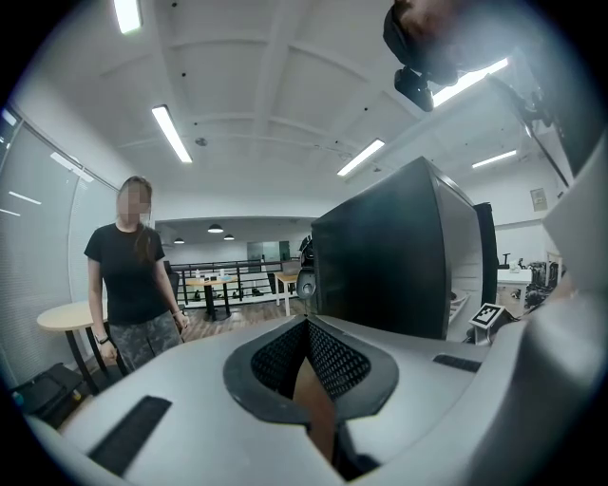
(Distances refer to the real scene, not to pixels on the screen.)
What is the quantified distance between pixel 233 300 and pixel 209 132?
3.886 m

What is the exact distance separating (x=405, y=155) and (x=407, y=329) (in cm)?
448.4

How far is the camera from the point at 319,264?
39.6 cm

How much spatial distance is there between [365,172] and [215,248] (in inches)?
207.23

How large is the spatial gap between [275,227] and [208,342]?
487.5cm

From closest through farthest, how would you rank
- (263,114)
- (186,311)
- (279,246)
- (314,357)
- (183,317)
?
(314,357) < (183,317) < (263,114) < (186,311) < (279,246)

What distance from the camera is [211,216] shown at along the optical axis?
10.083ft

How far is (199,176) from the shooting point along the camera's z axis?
292.6 cm

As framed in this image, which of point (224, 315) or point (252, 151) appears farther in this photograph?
point (252, 151)

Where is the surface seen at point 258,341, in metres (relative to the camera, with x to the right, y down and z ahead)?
(-0.026, 0.055, 0.072)

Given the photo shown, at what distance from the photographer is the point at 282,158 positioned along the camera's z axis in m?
3.388

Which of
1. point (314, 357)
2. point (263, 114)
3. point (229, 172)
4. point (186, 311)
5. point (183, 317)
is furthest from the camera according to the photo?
point (229, 172)

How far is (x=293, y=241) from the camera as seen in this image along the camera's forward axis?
500.7 centimetres

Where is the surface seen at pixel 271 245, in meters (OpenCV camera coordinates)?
(-1.103, -0.025, 4.814)

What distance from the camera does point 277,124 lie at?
241.3cm

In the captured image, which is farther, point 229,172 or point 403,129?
point 229,172

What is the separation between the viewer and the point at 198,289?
9.879 feet

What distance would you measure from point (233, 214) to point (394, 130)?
4.228m

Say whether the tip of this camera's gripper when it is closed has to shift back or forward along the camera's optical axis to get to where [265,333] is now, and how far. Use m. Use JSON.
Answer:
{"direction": "back", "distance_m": 0.029}

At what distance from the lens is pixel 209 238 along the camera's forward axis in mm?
4178

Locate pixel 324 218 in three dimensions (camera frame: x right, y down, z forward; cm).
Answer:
(5.2, -6.9, 35.9)

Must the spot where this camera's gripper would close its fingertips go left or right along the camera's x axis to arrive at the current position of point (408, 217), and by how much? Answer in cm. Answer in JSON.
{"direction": "right", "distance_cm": 12.1}

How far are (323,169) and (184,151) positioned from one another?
3488mm

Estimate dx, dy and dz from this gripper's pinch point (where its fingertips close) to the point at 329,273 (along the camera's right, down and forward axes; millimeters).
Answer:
(55, 16, 240)

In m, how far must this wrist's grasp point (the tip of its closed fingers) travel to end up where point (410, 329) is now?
0.148

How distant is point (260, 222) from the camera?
4.659 meters

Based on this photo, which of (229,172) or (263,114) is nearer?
(263,114)
